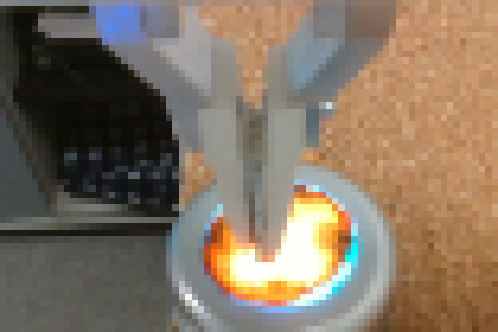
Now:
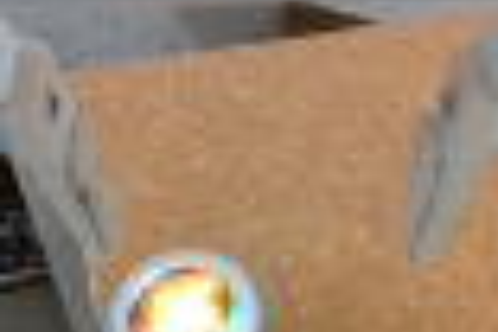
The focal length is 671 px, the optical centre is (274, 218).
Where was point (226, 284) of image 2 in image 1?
[348, 220]
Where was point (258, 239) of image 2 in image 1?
[406, 181]
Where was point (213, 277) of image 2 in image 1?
[332, 208]
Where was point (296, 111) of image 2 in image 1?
[489, 31]
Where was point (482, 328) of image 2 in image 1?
out of view
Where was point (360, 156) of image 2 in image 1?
out of view
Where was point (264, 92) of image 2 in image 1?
[449, 3]
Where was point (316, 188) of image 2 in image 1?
out of view
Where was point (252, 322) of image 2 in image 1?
[375, 281]
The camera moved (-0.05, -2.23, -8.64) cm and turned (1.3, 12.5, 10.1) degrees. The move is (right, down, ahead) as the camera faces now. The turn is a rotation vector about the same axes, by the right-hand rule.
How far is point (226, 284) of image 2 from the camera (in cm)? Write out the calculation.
Same point in image 1: (348, 220)
Lens distortion: small
Corrected for the turn = (348, 220) rotated by (-1.3, -12.5, -10.1) degrees = (202, 235)
Shift in y = 235 - 284 = -49 px
Pixels from centre = 235 - 218 = 17 px
Depth = (focal length * move down - pixels from centre * move ahead) / shift = (671 * (-2.23) - 17 * (-8.64)) / (-49) = (-1496.33 - (-146.88)) / (-49) = -1349.45 / (-49) = 27.5 cm
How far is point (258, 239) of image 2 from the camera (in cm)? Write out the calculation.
Same point in image 1: (406, 181)
Lens distortion: small
Corrected for the turn = (406, 181) rotated by (-1.3, -12.5, -10.1) degrees = (252, 187)
Shift in y = 187 - 239 = -52 px
Pixels from centre = 187 - 218 = -31 px
Depth = (focal length * move down - pixels from centre * move ahead) / shift = (671 * (-2.23) - (-31) * (-8.64)) / (-52) = (-1496.33 - 267.84) / (-52) = -1764.17 / (-52) = 33.9 cm
